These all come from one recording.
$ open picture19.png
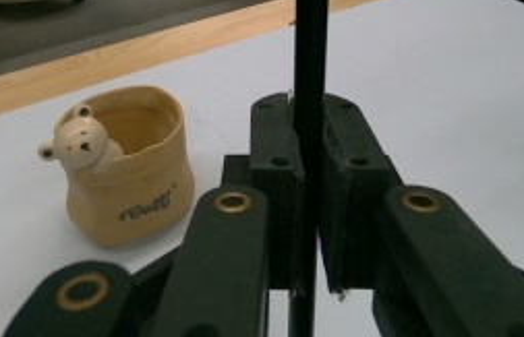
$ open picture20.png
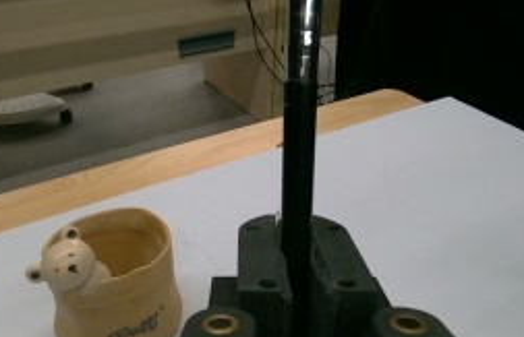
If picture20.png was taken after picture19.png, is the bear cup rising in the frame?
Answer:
no
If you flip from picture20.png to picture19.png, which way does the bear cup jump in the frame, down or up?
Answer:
up
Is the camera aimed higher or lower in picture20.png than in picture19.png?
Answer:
higher
